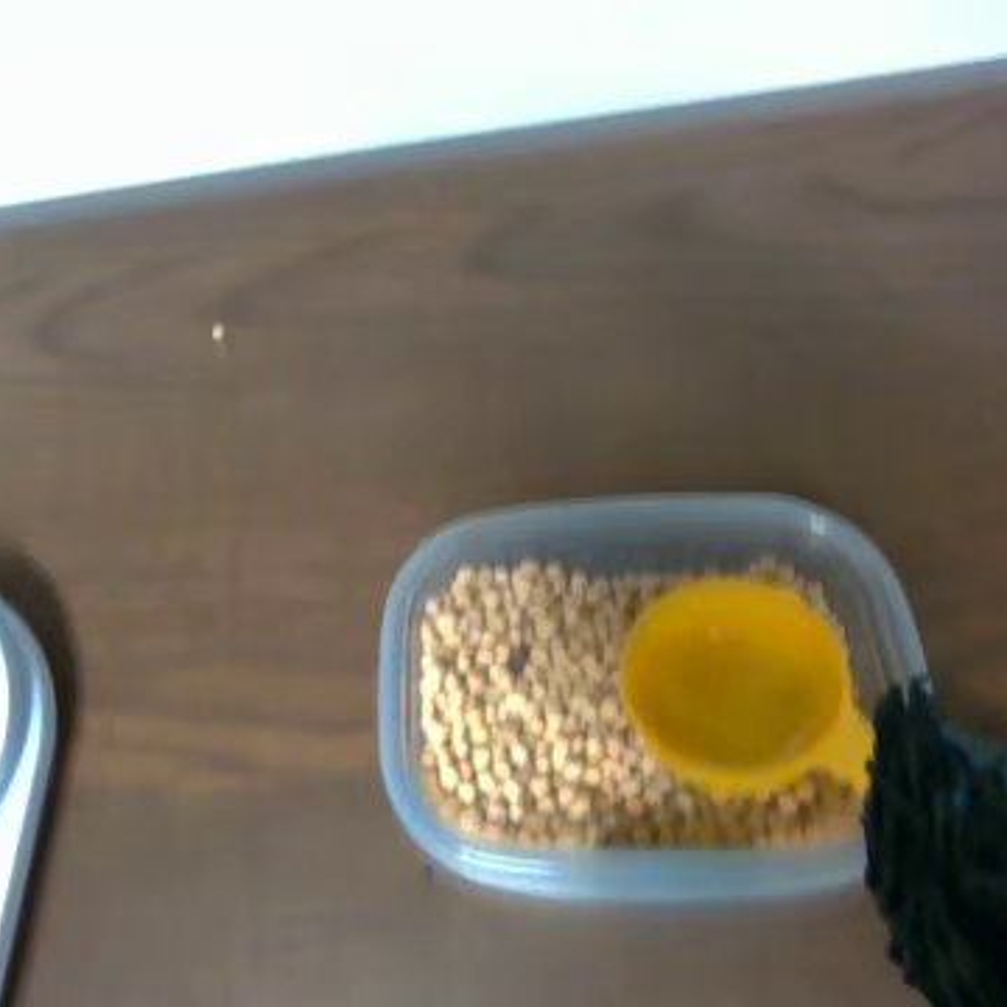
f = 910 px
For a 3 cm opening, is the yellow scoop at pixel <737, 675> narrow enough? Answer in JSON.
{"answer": false}
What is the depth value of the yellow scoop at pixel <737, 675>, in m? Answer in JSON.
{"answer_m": 0.283}
